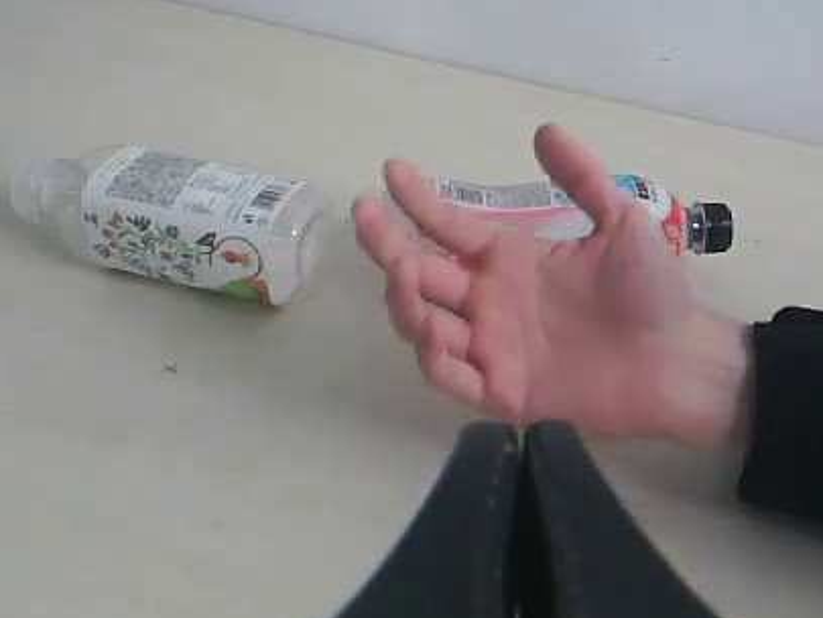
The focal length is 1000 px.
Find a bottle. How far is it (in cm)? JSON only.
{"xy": [155, 214], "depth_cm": 54.2}
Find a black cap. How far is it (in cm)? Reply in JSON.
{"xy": [718, 220], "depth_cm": 59.0}
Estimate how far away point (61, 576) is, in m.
0.425
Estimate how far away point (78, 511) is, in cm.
45.2
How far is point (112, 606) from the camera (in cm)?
41.6
